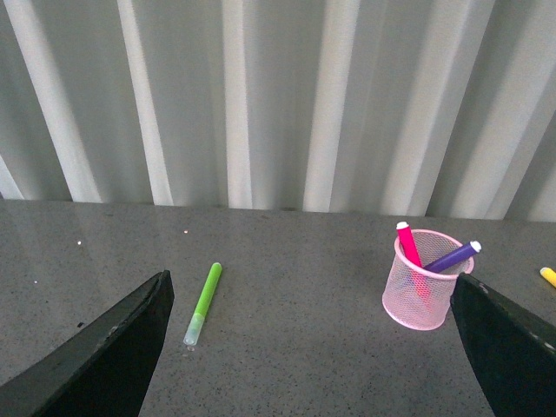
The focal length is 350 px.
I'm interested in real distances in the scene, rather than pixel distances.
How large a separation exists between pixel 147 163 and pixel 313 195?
31.0cm

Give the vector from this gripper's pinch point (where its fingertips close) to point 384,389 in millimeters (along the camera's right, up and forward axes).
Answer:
(104, -164, 261)

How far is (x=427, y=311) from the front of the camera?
1.364ft

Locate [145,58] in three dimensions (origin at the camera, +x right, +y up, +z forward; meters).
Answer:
(-0.195, 0.228, 0.507)

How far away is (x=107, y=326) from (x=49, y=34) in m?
0.591

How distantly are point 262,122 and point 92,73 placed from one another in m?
0.289

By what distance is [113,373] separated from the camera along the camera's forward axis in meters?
0.070

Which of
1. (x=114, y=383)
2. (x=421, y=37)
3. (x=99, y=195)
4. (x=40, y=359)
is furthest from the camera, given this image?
(x=99, y=195)

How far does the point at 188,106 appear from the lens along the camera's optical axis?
0.592 m

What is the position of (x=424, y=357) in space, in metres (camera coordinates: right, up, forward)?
(0.170, -0.166, 0.398)

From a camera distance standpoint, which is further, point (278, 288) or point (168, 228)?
point (168, 228)

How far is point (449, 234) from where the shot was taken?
627mm

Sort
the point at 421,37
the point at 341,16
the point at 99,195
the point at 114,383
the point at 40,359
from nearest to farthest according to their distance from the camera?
the point at 114,383 → the point at 40,359 → the point at 341,16 → the point at 421,37 → the point at 99,195

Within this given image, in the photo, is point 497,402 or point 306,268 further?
point 306,268

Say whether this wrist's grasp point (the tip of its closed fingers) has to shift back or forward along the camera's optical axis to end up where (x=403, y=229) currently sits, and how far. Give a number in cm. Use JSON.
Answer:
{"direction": "forward", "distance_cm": 29.5}

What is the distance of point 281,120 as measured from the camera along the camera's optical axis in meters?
0.596

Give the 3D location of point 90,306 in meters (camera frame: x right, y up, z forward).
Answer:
(-0.240, -0.119, 0.442)

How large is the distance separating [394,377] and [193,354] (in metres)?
0.224

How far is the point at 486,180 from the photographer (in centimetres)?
63.2

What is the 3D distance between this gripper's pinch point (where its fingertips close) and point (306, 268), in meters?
0.429

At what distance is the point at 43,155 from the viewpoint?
25.54 inches

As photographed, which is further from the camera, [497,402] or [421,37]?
[421,37]

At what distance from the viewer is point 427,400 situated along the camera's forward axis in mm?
355

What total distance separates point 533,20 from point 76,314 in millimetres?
741

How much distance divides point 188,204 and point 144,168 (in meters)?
0.106

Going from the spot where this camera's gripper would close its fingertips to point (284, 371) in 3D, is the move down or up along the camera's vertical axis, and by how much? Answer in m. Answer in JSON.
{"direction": "down", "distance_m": 0.150}

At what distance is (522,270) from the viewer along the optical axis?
54.6cm
